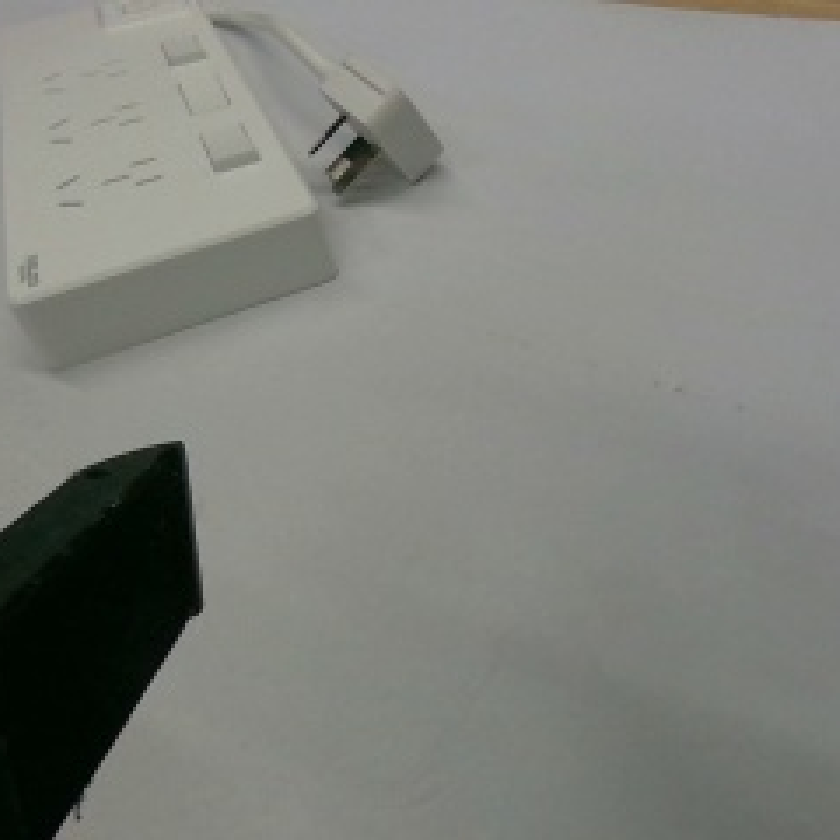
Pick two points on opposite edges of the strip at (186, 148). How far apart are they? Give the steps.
Actual size ≈ 12.3 cm
Edge pixels: (4, 209), (386, 82)
Size in pixels = √((386 - 4)² + (209 - 82)²) = 403 px
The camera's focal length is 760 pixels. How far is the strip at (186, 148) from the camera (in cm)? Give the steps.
Distance from the camera = focal length × actual size / size in pixels = 760 × 12.3 / 403 = 23.2 cm
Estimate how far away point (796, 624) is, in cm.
14.6
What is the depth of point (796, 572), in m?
0.154
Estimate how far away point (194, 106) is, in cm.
26.0
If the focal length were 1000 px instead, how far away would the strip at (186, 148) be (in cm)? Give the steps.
Distance from the camera = focal length × actual size / size in pixels = 1000 × 12.3 / 403 = 30.5 cm
